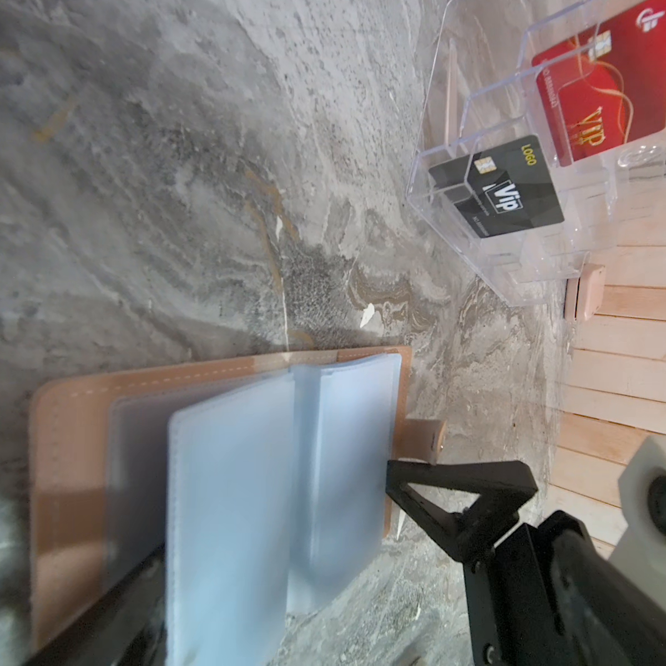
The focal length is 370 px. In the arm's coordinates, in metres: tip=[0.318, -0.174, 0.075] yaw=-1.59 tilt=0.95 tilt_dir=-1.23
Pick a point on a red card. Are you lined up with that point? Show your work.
Red card: pixel (606, 91)
Going straight down, the gripper lands at: (259, 491)
Offset right in the picture ≈ 0.165 m
Offset up in the picture ≈ 0.146 m
Picture right, in the arm's axes = (cos(yaw), sin(yaw)) = (cos(-1.59), sin(-1.59)) = (-0.019, -1.000)
Picture up, in the arm's axes = (-sin(yaw), cos(yaw)) = (1.000, -0.019)
Move = offset right * picture right + offset up * picture up = 0.165 * (-0.019, -1.000) + 0.146 * (1.000, -0.019) = (0.143, -0.168) m
Target = tip + move = (0.318, -0.174) + (0.143, -0.168) = (0.461, -0.342) m
Length of the move = sqrt(0.143^2 + (-0.168)^2) = 0.221 m
Lined up (within 0.02 m)? 0.221 >= 0.02, so no
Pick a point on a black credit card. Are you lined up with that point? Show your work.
Black credit card: pixel (513, 202)
Going straight down, the gripper lands at: (259, 491)
Offset right in the picture ≈ 0.163 m
Offset up in the picture ≈ 0.101 m
Picture right, in the arm's axes = (cos(yaw), sin(yaw)) = (cos(-1.59), sin(-1.59)) = (-0.019, -1.000)
Picture up, in the arm's axes = (-sin(yaw), cos(yaw)) = (1.000, -0.019)
Move = offset right * picture right + offset up * picture up = 0.163 * (-0.019, -1.000) + 0.101 * (1.000, -0.019) = (0.098, -0.165) m
Target = tip + move = (0.318, -0.174) + (0.098, -0.165) = (0.416, -0.339) m
Length of the move = sqrt(0.098^2 + (-0.165)^2) = 0.192 m
Lined up (within 0.02 m)? 0.192 >= 0.02, so no
